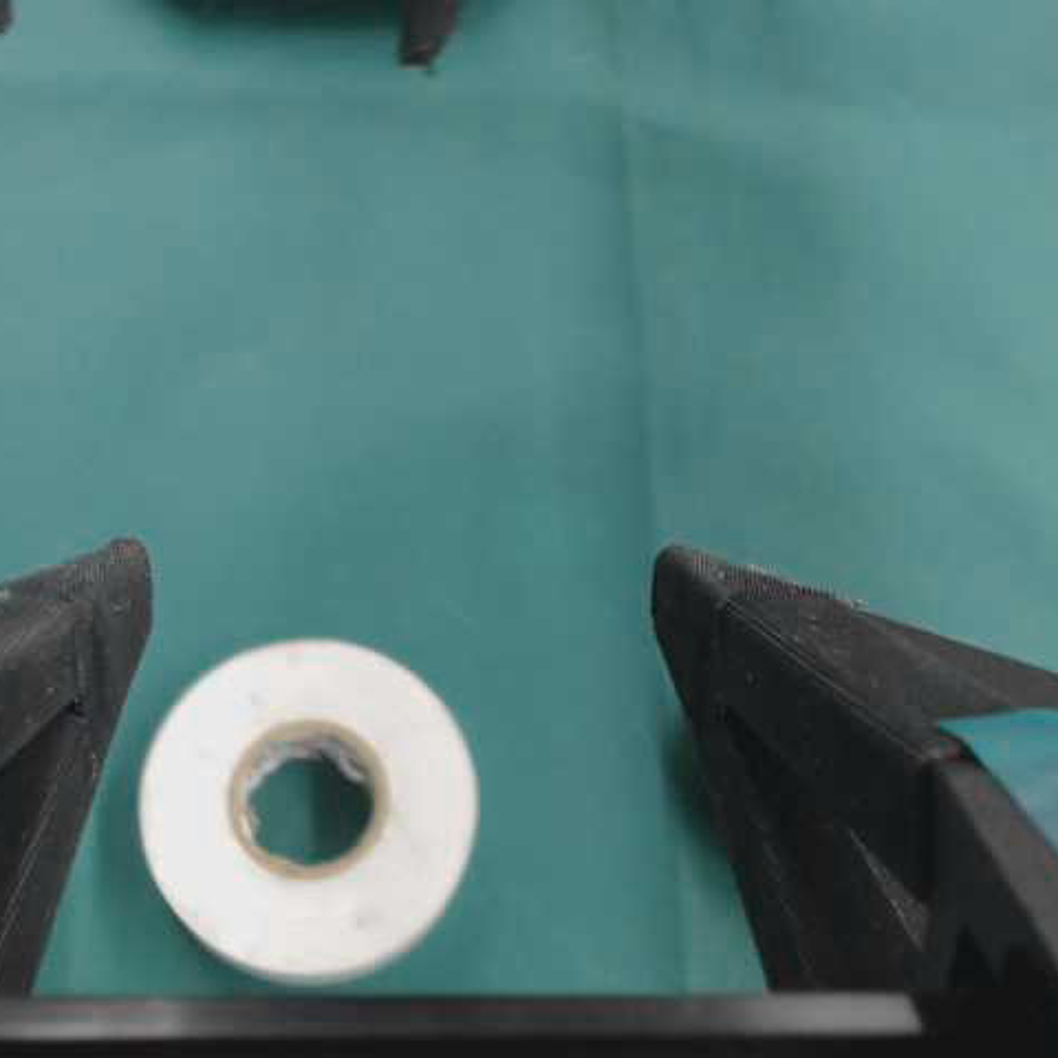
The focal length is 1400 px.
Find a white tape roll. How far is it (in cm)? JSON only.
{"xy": [294, 924], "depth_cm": 30.9}
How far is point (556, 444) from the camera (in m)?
0.386
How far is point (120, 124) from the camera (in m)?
0.429
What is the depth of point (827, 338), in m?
0.405
